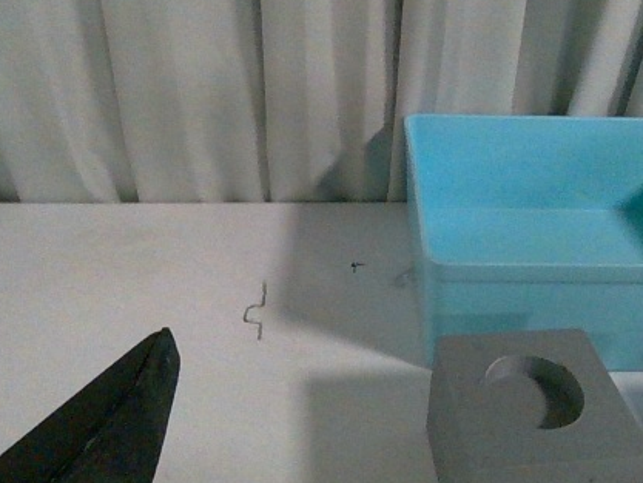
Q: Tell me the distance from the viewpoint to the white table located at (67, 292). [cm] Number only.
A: 52.7
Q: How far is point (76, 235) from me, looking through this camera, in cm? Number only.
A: 59.4
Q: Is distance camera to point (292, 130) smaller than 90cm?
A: Yes.
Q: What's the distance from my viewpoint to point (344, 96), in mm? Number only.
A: 558
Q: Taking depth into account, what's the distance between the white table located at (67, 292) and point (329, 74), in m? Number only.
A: 0.289
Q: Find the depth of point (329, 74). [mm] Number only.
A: 541
